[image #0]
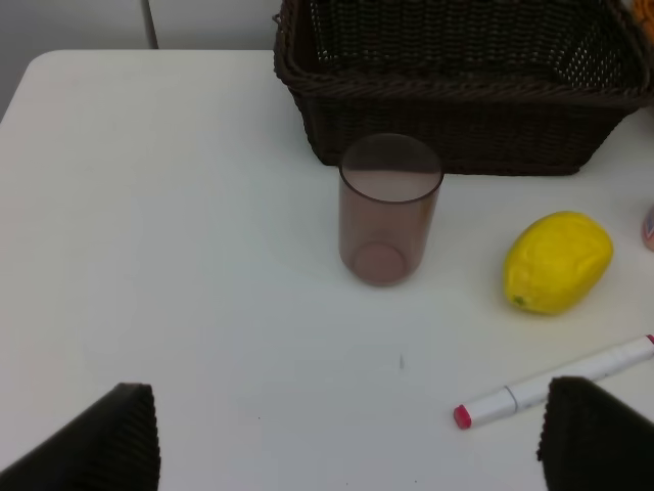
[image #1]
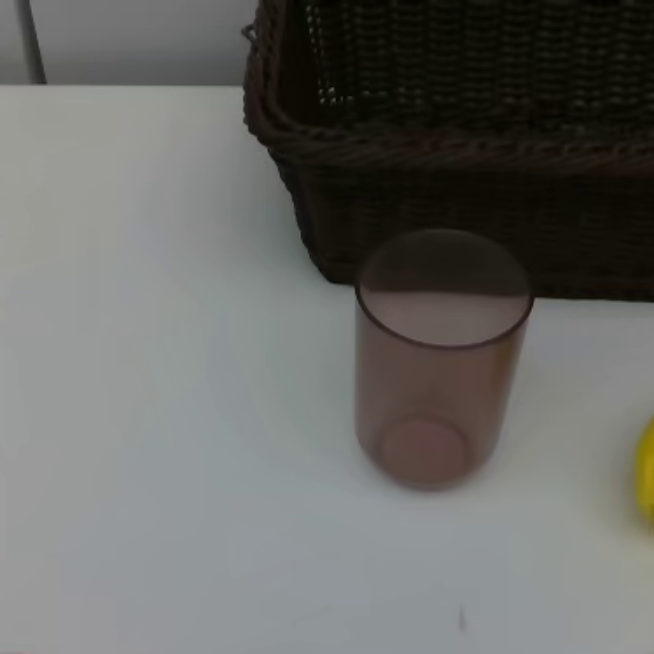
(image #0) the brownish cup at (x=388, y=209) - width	62 mm
